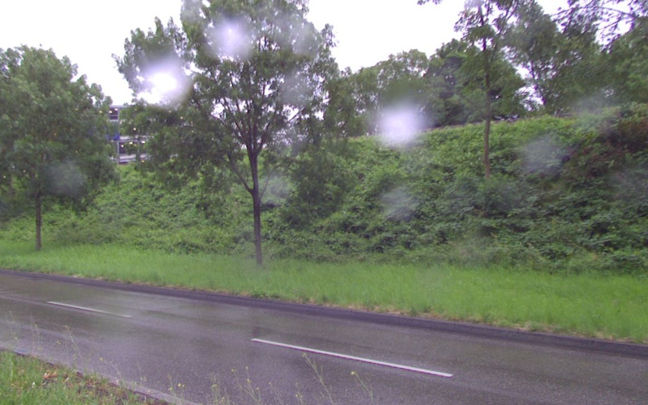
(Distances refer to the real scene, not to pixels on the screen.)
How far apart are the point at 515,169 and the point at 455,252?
579 cm

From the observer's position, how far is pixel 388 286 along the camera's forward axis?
1288cm

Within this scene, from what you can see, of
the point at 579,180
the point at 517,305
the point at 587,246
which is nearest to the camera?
the point at 517,305

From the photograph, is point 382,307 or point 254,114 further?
point 254,114

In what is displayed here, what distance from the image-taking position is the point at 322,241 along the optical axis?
21.1 metres

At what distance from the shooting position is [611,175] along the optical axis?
18.9m

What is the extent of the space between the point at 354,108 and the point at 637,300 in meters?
8.93

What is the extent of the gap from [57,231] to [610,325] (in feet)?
108

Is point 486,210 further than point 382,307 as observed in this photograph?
Yes

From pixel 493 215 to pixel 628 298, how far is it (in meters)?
8.20

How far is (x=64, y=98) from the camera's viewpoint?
23.9 m

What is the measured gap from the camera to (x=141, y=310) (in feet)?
48.2

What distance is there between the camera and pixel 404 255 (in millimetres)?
17699

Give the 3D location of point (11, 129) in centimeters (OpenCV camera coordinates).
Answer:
(-1367, -312, 2233)

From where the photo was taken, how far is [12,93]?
25139 millimetres

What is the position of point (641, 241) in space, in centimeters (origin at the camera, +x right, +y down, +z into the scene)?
(821, 101, 1539)

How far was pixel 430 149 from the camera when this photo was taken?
25.6m

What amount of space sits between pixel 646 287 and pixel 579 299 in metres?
1.98

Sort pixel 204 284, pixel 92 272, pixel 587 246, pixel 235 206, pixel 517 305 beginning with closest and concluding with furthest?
1. pixel 517 305
2. pixel 204 284
3. pixel 587 246
4. pixel 92 272
5. pixel 235 206

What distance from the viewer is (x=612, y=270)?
557 inches

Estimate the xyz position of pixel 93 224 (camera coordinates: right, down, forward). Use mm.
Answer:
(-14316, 1282, 32334)

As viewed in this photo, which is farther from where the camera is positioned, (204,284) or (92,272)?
(92,272)

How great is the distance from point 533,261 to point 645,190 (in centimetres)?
532
